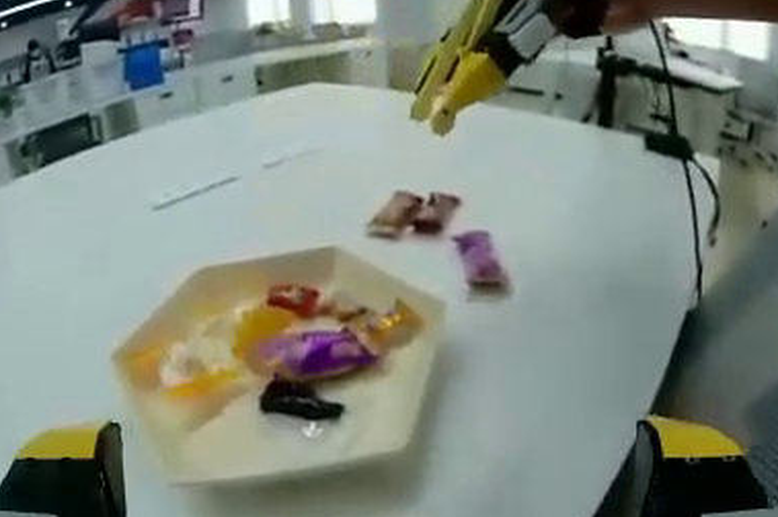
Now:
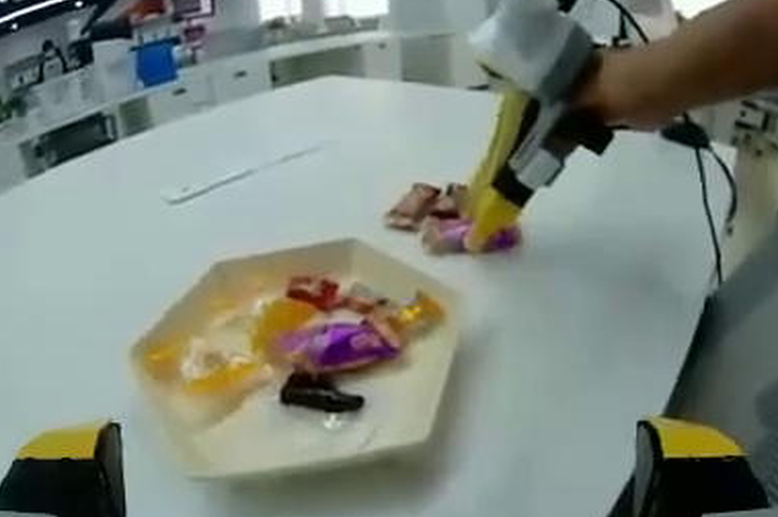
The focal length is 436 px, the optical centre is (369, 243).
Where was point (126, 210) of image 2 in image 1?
[110, 214]
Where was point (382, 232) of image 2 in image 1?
[364, 240]
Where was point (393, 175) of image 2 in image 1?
[375, 184]
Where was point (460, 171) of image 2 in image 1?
[442, 181]
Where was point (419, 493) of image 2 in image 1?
[400, 500]
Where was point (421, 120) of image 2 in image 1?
[406, 128]
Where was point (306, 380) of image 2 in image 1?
[286, 388]
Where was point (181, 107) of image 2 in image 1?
[168, 111]
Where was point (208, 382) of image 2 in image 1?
[188, 388]
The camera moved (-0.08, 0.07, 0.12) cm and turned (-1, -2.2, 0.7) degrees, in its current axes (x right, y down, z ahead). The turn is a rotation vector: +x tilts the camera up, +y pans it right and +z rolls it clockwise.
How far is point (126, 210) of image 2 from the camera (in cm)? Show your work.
Same point in image 1: (110, 214)
Lens distortion: too large to triangulate
Depth ≈ 55.8 cm
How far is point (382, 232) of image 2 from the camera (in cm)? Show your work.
Same point in image 1: (364, 240)
Lens distortion: small
With the camera's turn undone = (364, 240) rotated by (1, 2.2, -0.7) degrees = (381, 232)
Shift in x = 381 − 382 = -1 px, too small to triangulate
Depth ≈ 42.5 cm
